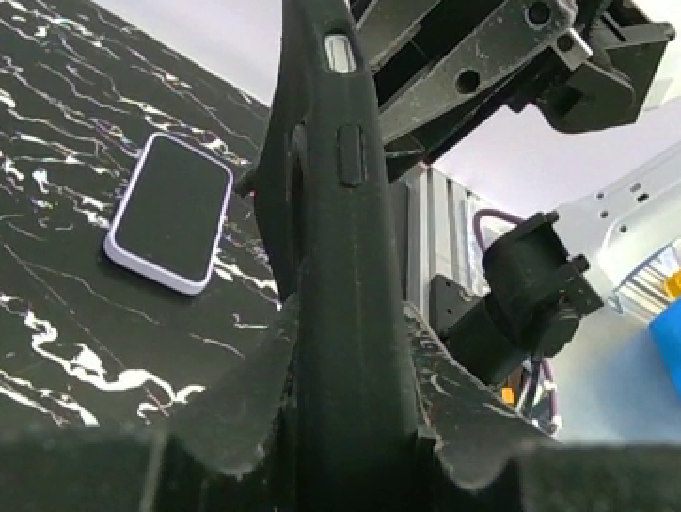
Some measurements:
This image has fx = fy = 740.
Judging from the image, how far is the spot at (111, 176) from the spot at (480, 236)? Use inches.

16.9

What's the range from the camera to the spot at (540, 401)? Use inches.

26.2

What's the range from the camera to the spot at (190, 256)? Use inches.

20.9

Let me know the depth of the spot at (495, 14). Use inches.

9.4

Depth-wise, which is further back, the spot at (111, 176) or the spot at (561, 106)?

spot at (111, 176)

